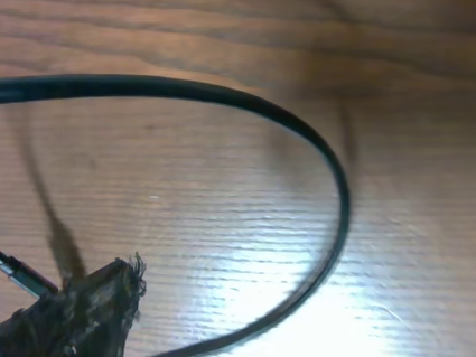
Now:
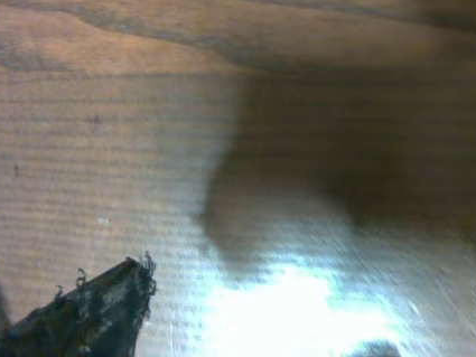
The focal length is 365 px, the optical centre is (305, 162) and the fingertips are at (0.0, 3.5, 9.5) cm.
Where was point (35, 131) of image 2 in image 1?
[107, 136]
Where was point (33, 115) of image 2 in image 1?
[106, 125]
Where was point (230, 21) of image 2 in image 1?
[241, 58]
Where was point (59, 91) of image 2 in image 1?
[125, 108]
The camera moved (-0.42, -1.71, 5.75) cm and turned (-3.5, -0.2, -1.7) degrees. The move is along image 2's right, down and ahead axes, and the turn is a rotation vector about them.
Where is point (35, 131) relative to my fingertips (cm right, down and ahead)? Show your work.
Same point in image 1: (107, 136)
Lens distortion: small
With the camera's turn undone = (107, 136) rotated by (3.5, 0.2, 1.7) degrees = (109, 108)
Shift in x = 109 - 35 = 74 px
Pixels from centre = 109 - 305 = -196 px
Depth = (focal length * move right - pixels from centre * move ahead) / shift = (365 * (-0.42) - (-196) * 5.75) / 74 = (-153.3 - (-1127)) / 74 = 973.7 / 74 = 13.2 cm
Right of the camera = (x - centre x) * depth / focal length = (35 - 305) * 13.2 / 365 = -9.8 cm
Down from the camera = (y - centre y) * depth / focal length = (131 - 162) * 13.2 / 365 = -1.1 cm
From the fingertips = (right, down, depth) - fingertips = (-9.8, -1.1, 13.2) - (0.0, 3.5, 9.5) = (-9.8, -4.6, 3.7) cm
If I closed now, would that point be between the fingertips? no
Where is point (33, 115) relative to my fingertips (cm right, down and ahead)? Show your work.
Same point in image 1: (106, 125)
Lens distortion: small
With the camera's turn undone = (106, 125) rotated by (3.5, 0.2, 1.7) degrees = (107, 96)
Shift in x = 107 - 33 = 74 px
Pixels from centre = 107 - 305 = -198 px
Depth = (focal length * move right - pixels from centre * move ahead) / shift = (365 * (-0.42) - (-198) * 5.75) / 74 = (-153.3 - (-1138.5)) / 74 = 985.2 / 74 = 13.3 cm
Right of the camera: about -10.1 cm
Down from the camera: about -1.7 cm
From the fingertips = (right, down, depth) - fingertips = (-10.1, -1.7, 13.3) - (0.0, 3.5, 9.5) = (-10.1, -5.2, 3.8) cm
If I closed now, would that point be between the fingertips? no
